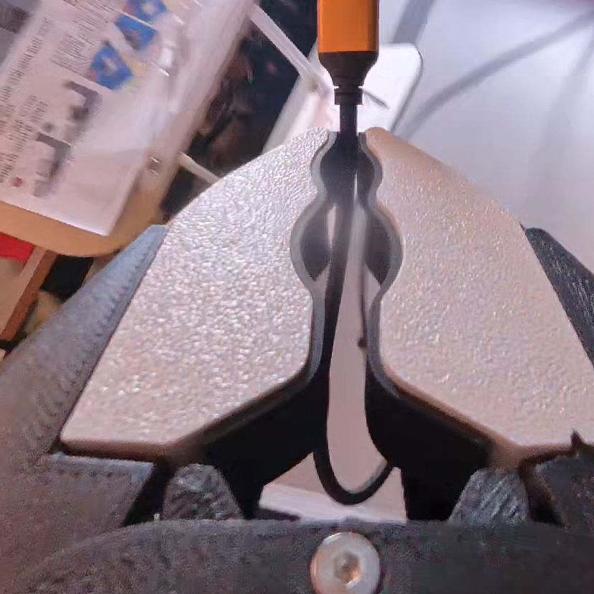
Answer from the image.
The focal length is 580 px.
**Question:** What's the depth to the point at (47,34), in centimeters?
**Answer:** Looks like 38.8 centimeters.

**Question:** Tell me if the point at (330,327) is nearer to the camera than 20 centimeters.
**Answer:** Yes

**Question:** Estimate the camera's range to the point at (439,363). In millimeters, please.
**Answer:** It's roughly 75 millimeters from the lens.

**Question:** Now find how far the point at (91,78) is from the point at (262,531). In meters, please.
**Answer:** Roughly 0.405 meters.

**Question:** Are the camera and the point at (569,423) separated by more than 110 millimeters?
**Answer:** No

